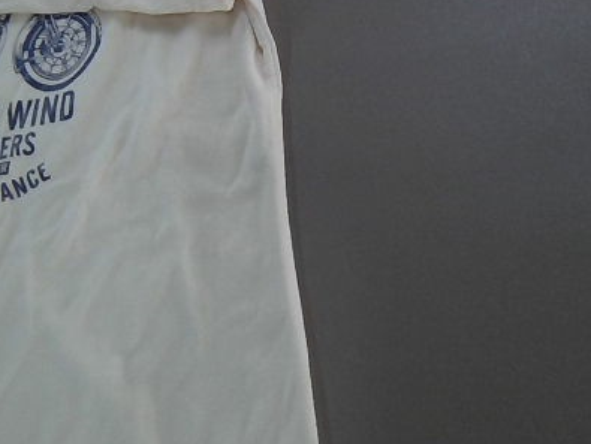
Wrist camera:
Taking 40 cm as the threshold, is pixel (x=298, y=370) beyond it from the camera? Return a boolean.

False

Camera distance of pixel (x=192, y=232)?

32.6 cm.

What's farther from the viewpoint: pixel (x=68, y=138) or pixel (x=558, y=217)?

Pixel (x=68, y=138).

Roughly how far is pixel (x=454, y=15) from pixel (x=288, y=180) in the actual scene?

11.3 cm.

